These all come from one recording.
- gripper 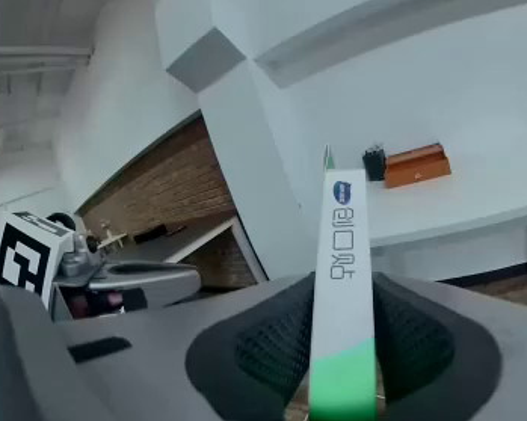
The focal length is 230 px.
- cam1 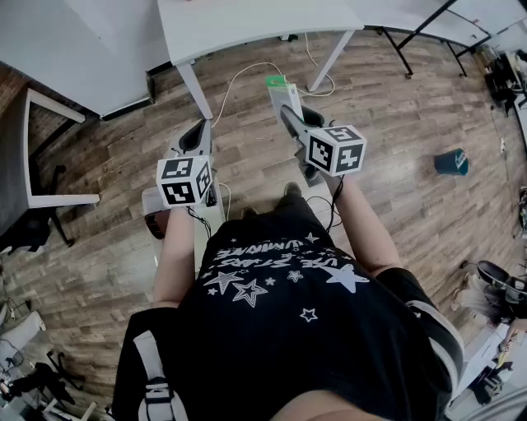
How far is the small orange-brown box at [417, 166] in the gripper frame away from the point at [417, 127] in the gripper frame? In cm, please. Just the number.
31.0
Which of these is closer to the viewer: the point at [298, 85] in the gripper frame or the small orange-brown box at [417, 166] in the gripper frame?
small orange-brown box at [417, 166] in the gripper frame
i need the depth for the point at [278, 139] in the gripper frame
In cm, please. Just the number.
110.8
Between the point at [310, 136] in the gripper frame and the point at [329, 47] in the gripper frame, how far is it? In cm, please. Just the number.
49.3
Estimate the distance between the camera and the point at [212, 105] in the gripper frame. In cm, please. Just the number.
125.9
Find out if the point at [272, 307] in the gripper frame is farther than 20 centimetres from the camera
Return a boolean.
False
